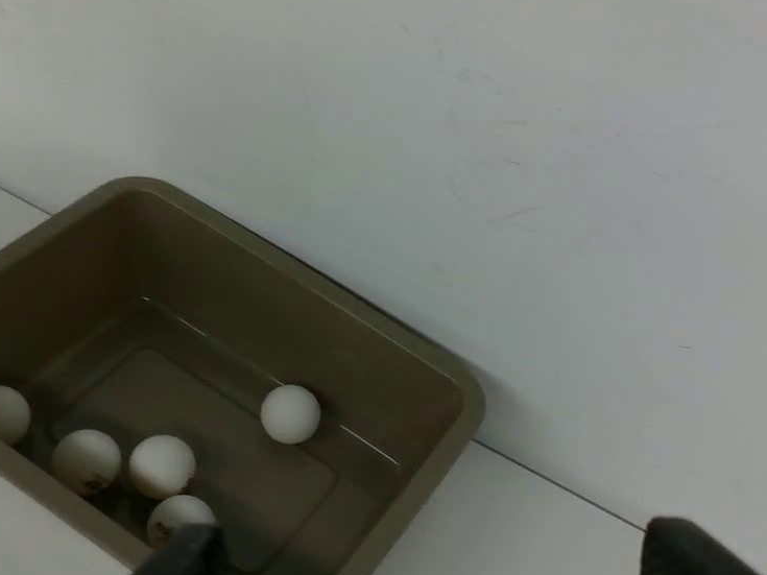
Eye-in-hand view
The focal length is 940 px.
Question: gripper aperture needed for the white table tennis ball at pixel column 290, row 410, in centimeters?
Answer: 4.0 centimeters

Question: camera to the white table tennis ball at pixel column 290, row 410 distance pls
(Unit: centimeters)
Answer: 63.8 centimeters

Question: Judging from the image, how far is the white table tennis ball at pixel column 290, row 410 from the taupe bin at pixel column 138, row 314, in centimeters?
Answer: 15.7 centimeters

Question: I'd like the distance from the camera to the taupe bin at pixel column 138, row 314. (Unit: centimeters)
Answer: 71.0 centimeters

